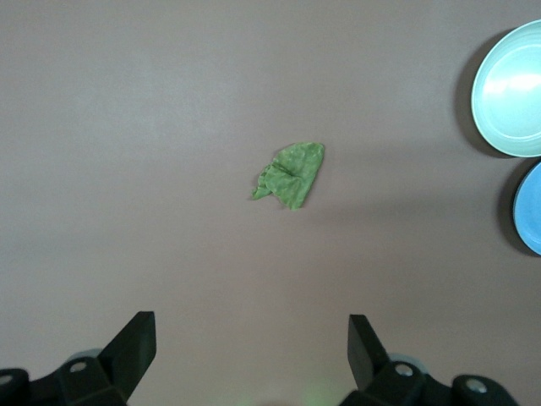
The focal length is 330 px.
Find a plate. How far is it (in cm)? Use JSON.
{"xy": [505, 90], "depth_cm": 50.8}
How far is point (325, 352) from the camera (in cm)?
63.1
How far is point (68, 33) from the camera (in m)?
0.513
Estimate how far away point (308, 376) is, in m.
0.645
